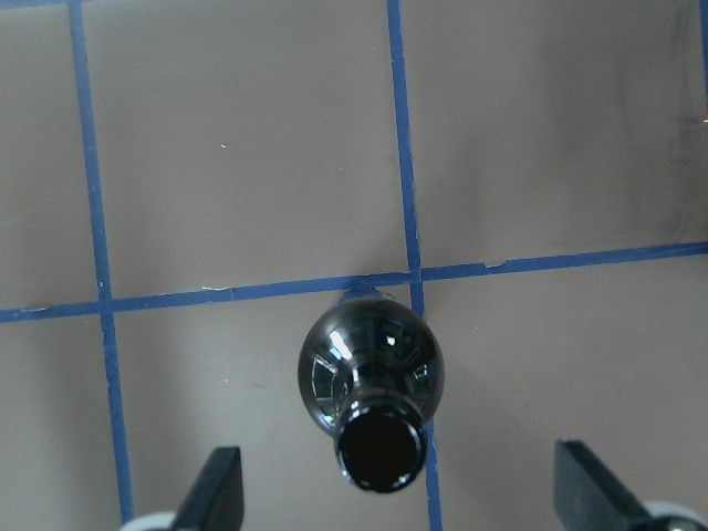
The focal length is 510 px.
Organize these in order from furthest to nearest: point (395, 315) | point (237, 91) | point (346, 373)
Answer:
point (237, 91) > point (395, 315) > point (346, 373)

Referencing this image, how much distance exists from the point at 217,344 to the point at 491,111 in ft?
0.919

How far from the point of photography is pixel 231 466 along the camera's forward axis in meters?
0.134

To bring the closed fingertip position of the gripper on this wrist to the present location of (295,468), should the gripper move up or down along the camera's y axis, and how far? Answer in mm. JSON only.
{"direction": "down", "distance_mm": 102}

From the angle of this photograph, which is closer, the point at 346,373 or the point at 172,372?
the point at 346,373

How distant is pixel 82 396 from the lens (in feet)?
1.312

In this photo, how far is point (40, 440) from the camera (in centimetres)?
40.0

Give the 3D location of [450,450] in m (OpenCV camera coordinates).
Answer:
(0.071, 0.149, 0.402)

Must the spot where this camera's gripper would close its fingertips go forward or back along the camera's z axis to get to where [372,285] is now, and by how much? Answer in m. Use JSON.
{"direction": "forward", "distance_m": 0.239}

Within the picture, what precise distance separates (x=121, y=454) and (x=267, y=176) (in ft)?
0.809

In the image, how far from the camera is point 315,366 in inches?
9.25

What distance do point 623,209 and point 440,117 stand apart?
0.160 meters

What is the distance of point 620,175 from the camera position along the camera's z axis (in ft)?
1.305

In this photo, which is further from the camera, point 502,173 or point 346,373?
point 502,173

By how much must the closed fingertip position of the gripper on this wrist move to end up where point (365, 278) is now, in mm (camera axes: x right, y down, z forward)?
(-7, -47, 239)

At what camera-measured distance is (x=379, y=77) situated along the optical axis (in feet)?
1.297

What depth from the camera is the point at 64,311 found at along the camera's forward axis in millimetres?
398

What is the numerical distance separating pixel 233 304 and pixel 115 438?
0.141 m

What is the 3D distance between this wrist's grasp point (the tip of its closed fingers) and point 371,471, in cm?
1.4

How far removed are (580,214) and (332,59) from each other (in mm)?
227

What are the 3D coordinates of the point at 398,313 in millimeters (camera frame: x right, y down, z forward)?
(19, 25, 248)

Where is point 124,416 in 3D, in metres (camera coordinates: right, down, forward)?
(-0.185, 0.121, 0.400)

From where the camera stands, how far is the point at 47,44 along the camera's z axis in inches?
15.49

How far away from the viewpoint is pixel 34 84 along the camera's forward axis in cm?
39.4

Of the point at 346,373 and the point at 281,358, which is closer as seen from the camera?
the point at 346,373

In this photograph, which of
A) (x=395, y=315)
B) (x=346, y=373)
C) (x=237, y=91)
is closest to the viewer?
(x=346, y=373)

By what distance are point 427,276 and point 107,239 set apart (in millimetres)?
250
